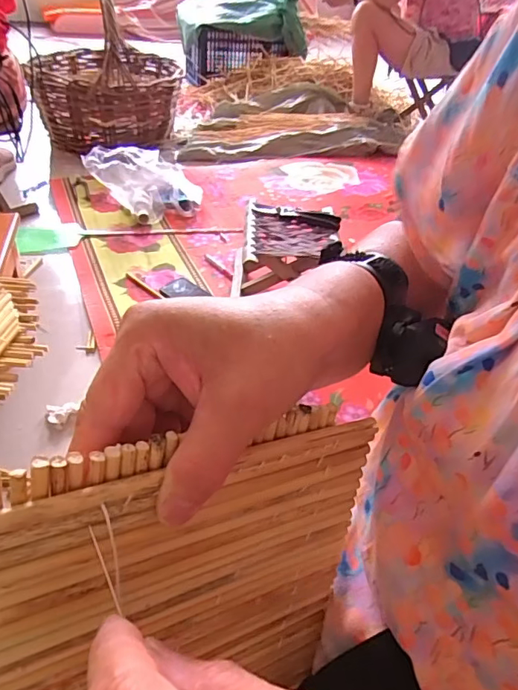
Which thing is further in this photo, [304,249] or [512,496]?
[304,249]

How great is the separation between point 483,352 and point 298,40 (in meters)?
2.484

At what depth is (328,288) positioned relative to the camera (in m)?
0.239

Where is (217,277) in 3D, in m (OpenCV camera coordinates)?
(-0.103, -0.168, 1.236)

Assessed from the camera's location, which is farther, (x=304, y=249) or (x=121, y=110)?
(x=121, y=110)

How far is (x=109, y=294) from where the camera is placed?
1.144 metres

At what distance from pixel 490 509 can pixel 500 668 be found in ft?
0.235

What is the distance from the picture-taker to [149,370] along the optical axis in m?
0.193

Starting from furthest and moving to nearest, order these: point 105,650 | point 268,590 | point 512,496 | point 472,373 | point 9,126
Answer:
point 9,126 → point 268,590 → point 472,373 → point 512,496 → point 105,650

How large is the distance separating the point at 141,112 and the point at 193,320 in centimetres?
163.1

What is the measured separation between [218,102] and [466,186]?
6.606 feet

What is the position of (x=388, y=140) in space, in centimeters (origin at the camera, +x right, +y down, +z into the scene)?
(52.9, -84.0, 203.1)

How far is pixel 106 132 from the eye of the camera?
1635 millimetres

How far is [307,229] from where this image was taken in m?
1.137

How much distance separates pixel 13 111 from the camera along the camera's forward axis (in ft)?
3.830

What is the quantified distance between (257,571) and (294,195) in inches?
59.95

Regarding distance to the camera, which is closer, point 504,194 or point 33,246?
point 504,194

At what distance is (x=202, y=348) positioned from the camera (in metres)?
0.191

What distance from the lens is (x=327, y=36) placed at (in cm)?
238.9

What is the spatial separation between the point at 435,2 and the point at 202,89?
0.983 m

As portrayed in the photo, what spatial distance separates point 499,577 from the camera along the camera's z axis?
21.1 centimetres

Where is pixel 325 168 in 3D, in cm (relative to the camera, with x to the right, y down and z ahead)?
(24.3, -64.5, 180.9)

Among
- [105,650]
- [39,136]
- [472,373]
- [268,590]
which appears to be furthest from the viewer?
[39,136]
